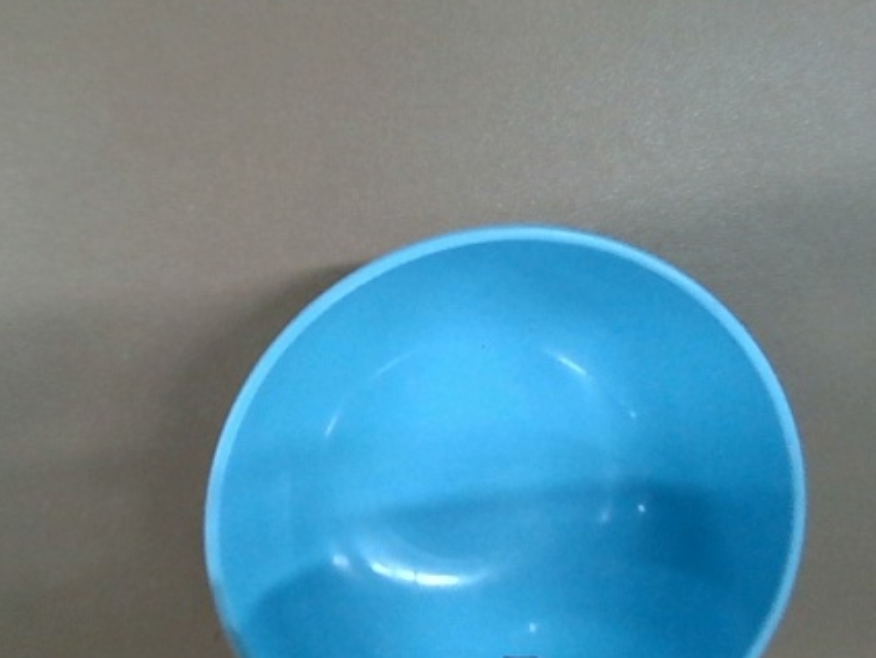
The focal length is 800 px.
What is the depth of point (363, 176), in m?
0.219
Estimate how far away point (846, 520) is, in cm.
23.8
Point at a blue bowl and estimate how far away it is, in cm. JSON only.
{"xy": [514, 444], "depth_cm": 22.2}
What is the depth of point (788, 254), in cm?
22.5
